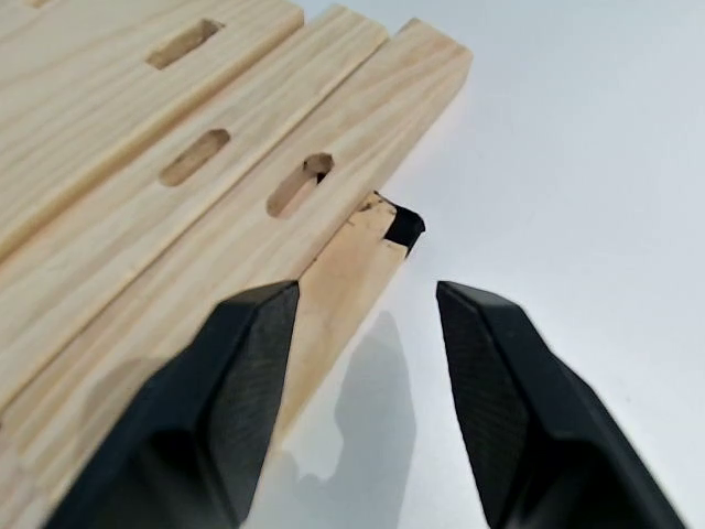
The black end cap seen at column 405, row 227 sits 12.8 cm from the camera.
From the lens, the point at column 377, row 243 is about 12.4 cm away.
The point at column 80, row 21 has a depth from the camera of 15.0 cm.
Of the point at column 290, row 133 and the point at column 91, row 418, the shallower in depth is the point at column 91, row 418.
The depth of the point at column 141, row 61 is 14.0 cm.
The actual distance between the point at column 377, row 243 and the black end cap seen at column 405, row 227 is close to 1.3 cm.
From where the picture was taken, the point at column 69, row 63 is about 13.8 cm away.
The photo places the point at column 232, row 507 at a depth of 6.3 cm.
